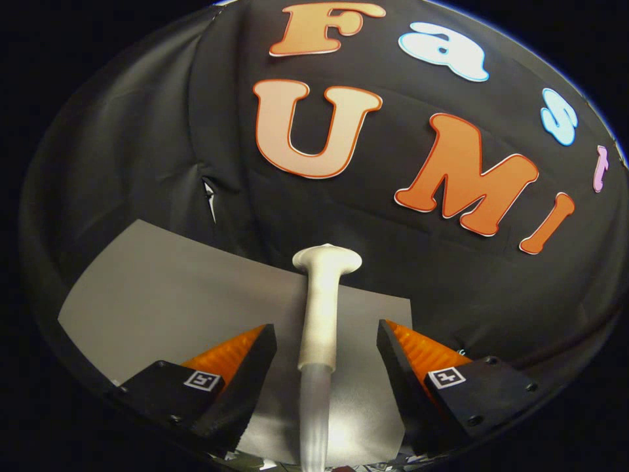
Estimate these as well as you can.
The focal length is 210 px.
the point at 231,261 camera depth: 312mm
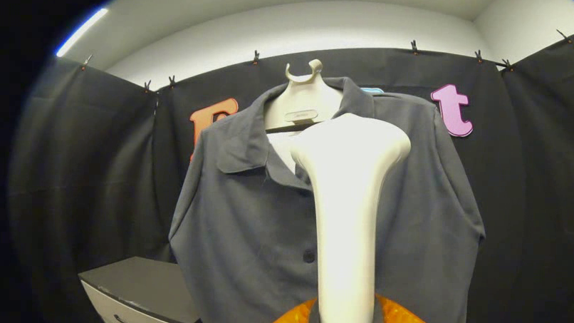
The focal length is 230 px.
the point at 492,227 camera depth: 687mm
